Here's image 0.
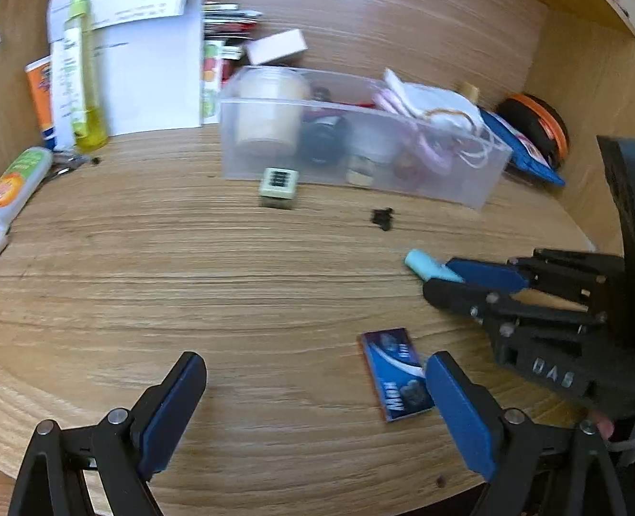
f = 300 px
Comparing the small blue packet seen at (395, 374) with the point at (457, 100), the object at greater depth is the point at (457, 100).
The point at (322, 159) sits 9.1 inches from the camera.
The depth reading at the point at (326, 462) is 4.1 inches.
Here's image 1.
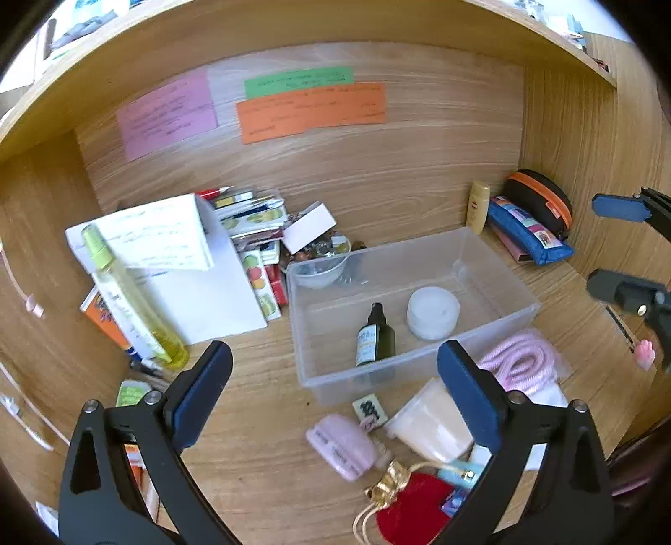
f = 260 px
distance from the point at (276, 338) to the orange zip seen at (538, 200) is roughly 19.0 inches
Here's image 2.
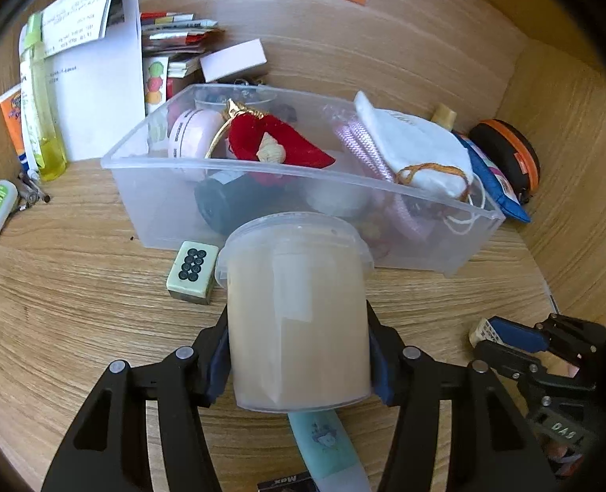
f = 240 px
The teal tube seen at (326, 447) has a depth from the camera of 3.3 inches.
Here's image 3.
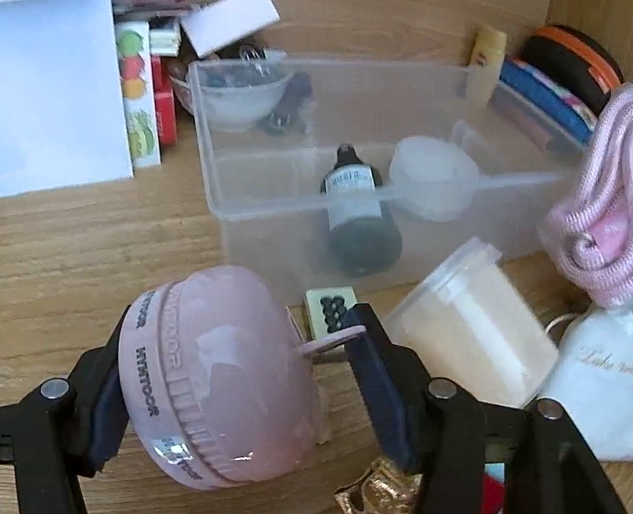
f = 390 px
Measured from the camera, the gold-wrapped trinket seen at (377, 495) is 4.5 inches away.
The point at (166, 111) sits 9.9 inches from the camera.
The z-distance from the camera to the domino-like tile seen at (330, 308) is 7.4 inches.
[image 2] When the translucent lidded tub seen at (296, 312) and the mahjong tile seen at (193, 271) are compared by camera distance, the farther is the mahjong tile.
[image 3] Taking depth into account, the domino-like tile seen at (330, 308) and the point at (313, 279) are 0.6 inches apart.
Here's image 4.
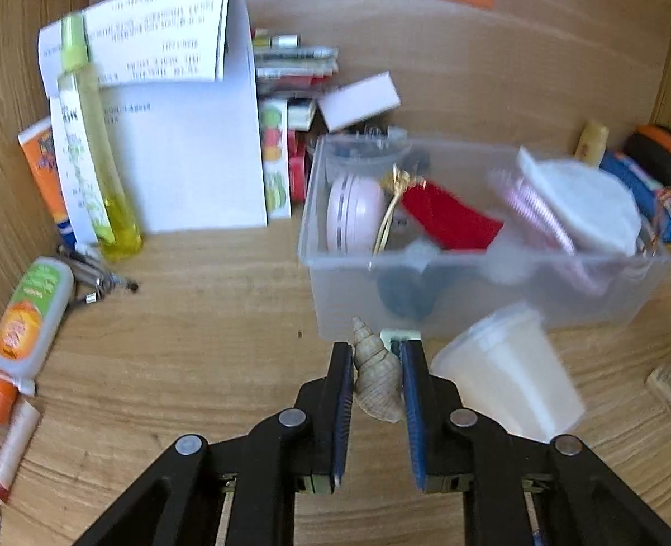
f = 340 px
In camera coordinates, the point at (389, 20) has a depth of 11.4 inches.
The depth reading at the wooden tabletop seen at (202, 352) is 8.2 inches.
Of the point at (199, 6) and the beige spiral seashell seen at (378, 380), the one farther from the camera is the point at (199, 6).
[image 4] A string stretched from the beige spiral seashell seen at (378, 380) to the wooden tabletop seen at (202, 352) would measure 5.4 inches.
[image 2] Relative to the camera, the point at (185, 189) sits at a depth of 4.3 inches.
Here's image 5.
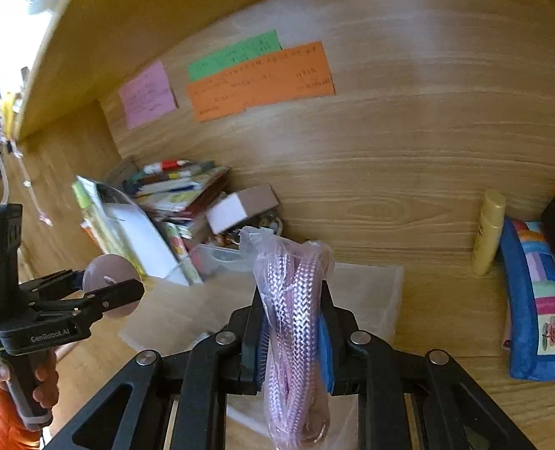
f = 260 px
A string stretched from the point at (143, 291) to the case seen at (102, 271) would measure 2.0 inches.
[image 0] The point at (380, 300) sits 6.8 inches from the camera.
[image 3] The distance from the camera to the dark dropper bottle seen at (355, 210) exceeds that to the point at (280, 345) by 2.4 inches.
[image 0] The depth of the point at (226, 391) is 4.7 inches.
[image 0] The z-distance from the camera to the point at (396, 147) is 8.8 inches.
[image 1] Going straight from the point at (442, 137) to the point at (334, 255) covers 10.9 inches.
